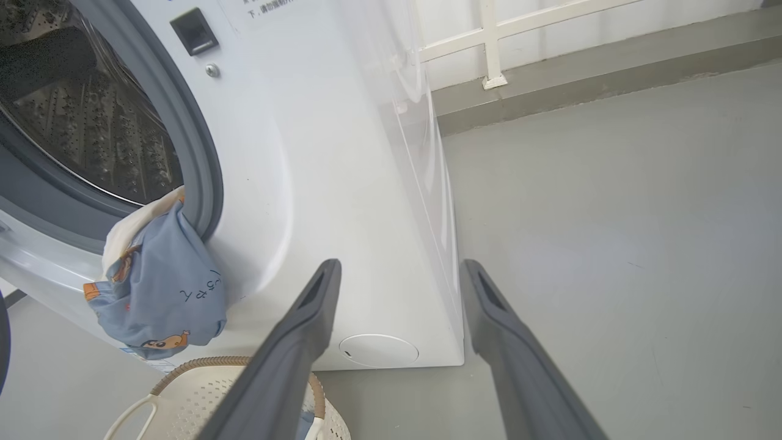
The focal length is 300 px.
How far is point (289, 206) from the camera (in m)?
0.236
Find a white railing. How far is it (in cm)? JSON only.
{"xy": [489, 42], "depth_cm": 81.1}
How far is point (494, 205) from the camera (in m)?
0.627
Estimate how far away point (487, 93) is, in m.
0.854
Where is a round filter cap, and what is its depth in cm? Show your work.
Pixel: (379, 350)
Endpoints: (339, 351), (418, 351)
Size in pixels = 418 − 339 = 79 px
Actual size ≈ 10.3 cm
Distance = focal length × actual size / size in pixels = 300 × 10.3 / 79 = 39.1 cm
